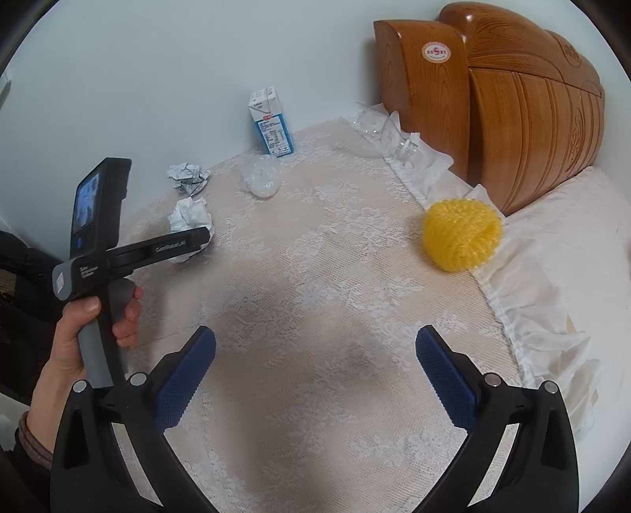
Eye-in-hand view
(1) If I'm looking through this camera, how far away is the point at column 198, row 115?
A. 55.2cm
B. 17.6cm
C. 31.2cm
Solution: C
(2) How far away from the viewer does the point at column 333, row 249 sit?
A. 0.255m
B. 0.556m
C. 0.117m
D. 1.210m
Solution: A
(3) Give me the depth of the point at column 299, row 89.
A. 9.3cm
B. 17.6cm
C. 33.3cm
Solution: C
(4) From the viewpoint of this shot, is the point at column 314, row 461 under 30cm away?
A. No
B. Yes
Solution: B
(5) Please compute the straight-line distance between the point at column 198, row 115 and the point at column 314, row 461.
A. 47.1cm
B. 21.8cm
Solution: A
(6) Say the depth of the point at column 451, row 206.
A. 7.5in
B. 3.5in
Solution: A
